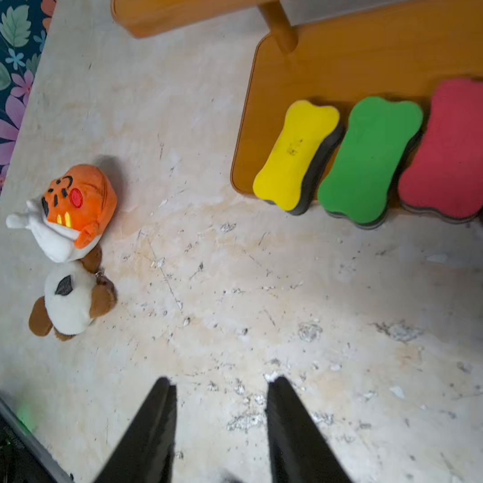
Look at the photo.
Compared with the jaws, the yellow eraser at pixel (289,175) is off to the right.
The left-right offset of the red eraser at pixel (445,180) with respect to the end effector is 12 cm right.
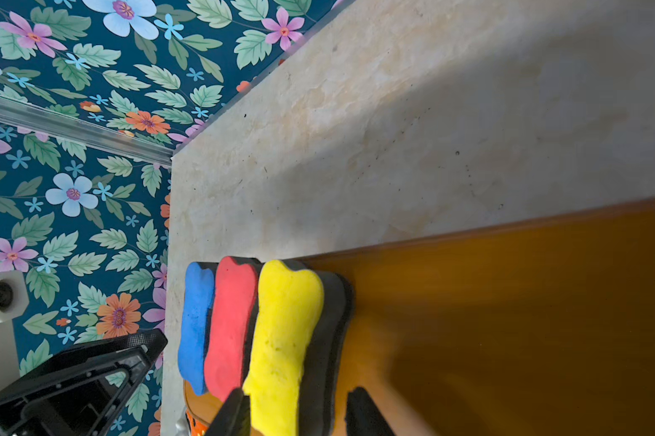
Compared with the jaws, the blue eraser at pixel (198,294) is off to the left.
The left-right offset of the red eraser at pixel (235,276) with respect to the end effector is 3 cm left.
